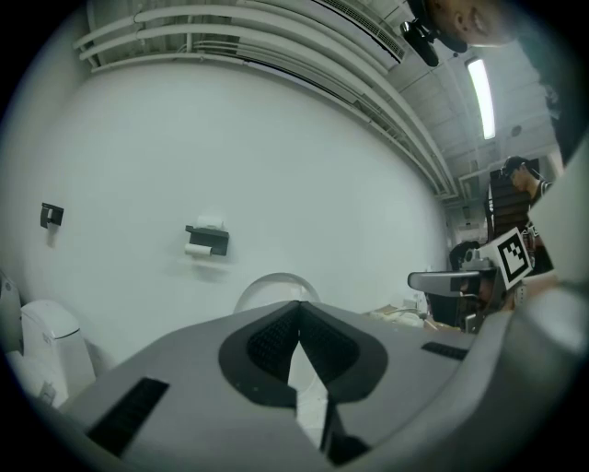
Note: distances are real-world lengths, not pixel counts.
distance from the point at (390, 301) to the point at (363, 243) is roughly 66 cm
The scene depth at the raised lid at (267, 284) is 46 cm.
From the viewpoint of this photo, the point at (363, 243) is 95 cm away.
Measured from the camera, the point at (358, 298) sits behind the point at (183, 197) by 35 cm.
Straight-line distance, the point at (391, 295) to the raised lid at (267, 284): 120 cm.
The point at (400, 126) lies at roughly 112 cm from the camera.
Relative to the camera, the point at (390, 301) is deeper than the point at (355, 266) by 16 cm.
